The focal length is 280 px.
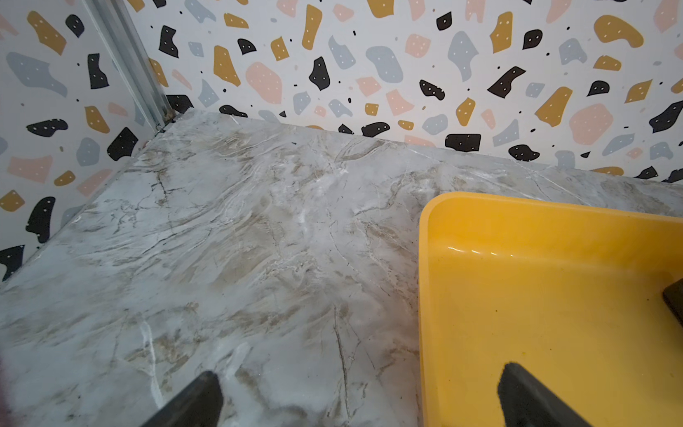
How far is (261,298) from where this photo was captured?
278 mm

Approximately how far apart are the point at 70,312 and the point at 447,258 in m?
0.38

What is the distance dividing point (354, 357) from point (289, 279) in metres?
0.10

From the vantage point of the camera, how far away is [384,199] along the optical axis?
368mm

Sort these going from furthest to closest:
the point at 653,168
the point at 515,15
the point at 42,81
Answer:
the point at 653,168 → the point at 42,81 → the point at 515,15

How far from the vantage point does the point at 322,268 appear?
0.985 ft

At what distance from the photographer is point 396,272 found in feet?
0.97

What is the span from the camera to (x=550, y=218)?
0.27 metres

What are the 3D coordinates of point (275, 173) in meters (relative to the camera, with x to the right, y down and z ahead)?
(-0.091, -0.051, 0.398)

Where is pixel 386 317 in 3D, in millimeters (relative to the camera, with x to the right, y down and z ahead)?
(44, 96, 265)

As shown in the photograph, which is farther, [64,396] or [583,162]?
[583,162]

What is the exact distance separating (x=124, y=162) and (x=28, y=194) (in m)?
0.13

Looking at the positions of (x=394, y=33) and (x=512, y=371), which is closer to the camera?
(x=512, y=371)

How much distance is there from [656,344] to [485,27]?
1.200 feet

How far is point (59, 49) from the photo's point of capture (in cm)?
37.4

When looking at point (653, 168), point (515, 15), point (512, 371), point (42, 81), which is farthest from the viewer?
point (653, 168)

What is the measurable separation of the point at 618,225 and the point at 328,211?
12.07 inches

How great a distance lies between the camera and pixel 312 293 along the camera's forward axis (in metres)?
0.28

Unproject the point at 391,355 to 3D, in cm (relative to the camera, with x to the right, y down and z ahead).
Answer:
(4.6, 12.0, 24.3)

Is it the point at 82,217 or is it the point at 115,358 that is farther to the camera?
the point at 82,217

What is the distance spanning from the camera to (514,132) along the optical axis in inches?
16.60

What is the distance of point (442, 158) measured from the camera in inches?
16.67

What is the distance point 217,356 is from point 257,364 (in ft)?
0.12
